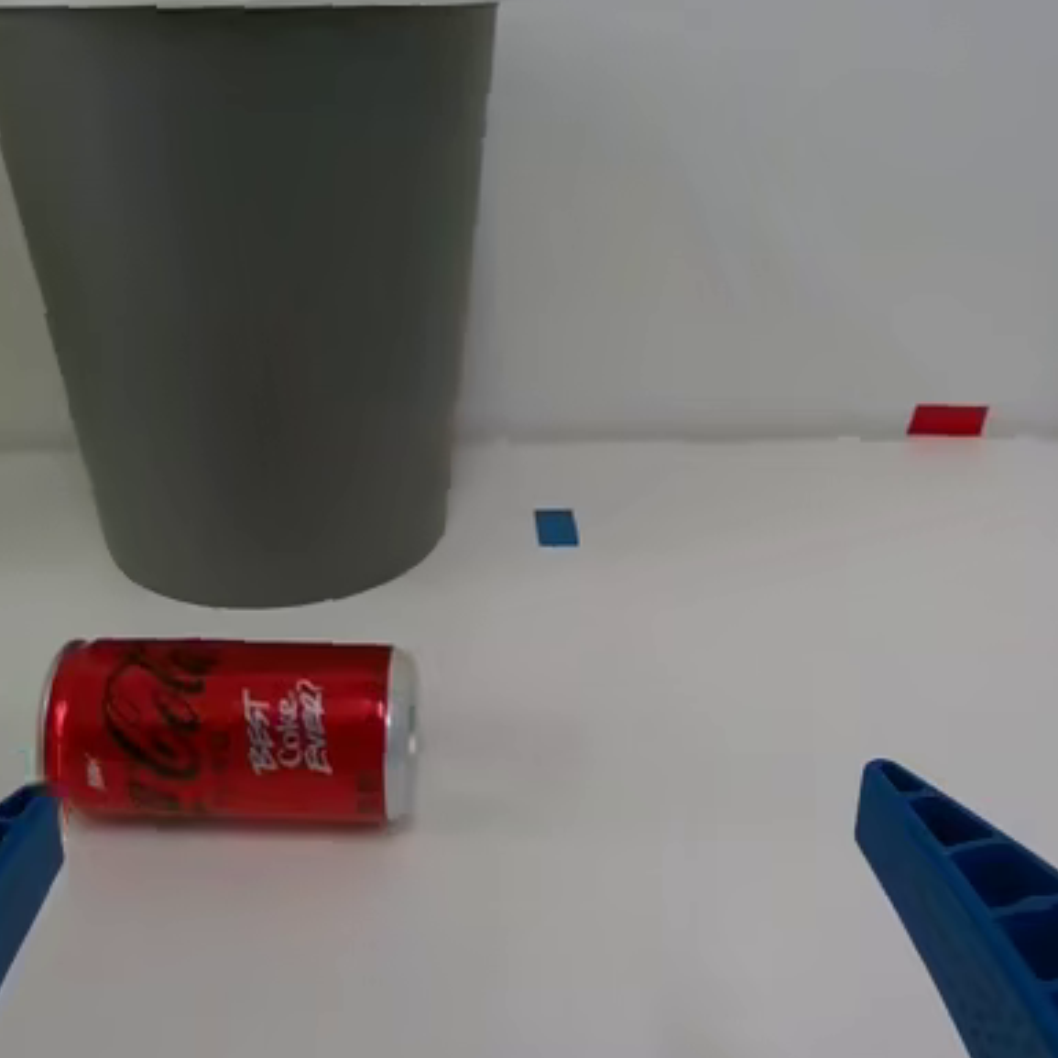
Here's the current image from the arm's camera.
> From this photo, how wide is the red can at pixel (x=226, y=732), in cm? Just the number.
5.4
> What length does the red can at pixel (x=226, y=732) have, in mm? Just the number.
106
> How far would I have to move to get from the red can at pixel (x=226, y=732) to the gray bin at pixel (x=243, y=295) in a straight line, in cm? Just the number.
15.6
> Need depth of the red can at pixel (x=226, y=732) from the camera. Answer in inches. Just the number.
11.9
